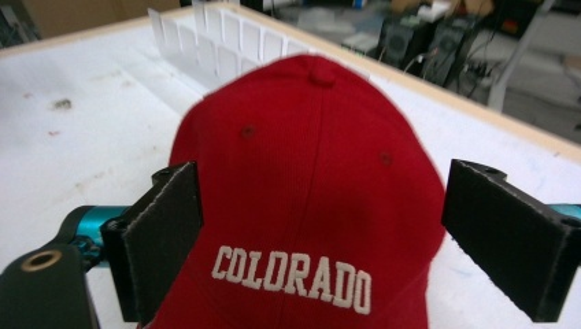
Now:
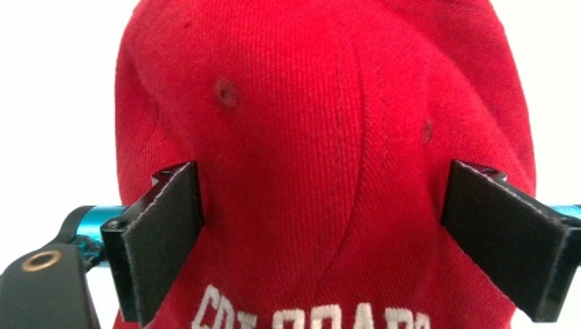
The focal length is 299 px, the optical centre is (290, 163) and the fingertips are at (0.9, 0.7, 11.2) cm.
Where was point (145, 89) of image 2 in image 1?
[195, 132]
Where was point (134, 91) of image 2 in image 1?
[188, 134]
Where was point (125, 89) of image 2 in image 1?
[182, 134]
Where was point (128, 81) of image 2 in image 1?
[186, 129]
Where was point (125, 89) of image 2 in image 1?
[182, 134]
